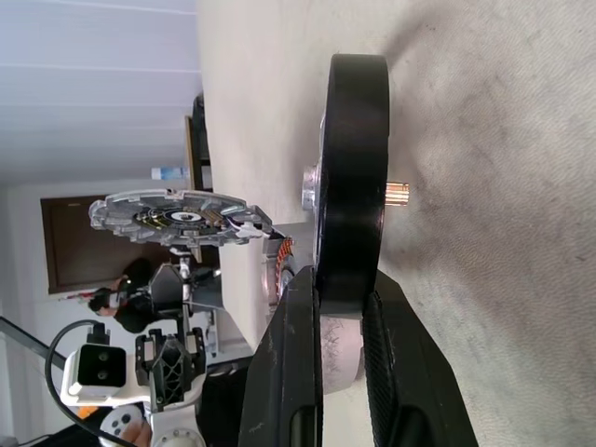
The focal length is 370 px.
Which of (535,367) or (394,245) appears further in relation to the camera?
(394,245)

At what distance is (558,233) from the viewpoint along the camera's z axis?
3.29 inches

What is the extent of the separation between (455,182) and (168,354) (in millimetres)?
259

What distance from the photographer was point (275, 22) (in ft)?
0.917

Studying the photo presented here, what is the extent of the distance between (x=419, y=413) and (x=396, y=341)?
0.014 metres

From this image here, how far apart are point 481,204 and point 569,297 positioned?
32mm

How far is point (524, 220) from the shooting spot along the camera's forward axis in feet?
0.298

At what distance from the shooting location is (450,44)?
0.110m

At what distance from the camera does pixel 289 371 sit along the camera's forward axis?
64 millimetres

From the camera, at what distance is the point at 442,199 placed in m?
0.117

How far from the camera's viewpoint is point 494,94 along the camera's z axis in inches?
3.82

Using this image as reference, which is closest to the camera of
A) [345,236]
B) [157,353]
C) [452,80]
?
[345,236]

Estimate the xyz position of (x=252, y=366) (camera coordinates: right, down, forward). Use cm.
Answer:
(-0.7, 2.7, 6.9)

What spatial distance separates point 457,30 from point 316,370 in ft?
0.338

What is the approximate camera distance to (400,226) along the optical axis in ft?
0.459

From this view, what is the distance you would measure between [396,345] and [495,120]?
0.067 meters

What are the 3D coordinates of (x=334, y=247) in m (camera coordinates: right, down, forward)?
(0.009, 0.005, 0.079)

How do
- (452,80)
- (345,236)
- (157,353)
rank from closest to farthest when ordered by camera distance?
(345,236)
(452,80)
(157,353)

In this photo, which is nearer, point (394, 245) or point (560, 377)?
point (560, 377)

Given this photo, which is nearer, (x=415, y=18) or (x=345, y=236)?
(x=345, y=236)

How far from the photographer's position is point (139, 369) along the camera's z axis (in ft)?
1.048

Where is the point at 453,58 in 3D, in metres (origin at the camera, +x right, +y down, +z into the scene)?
(0.048, -0.050, 0.110)
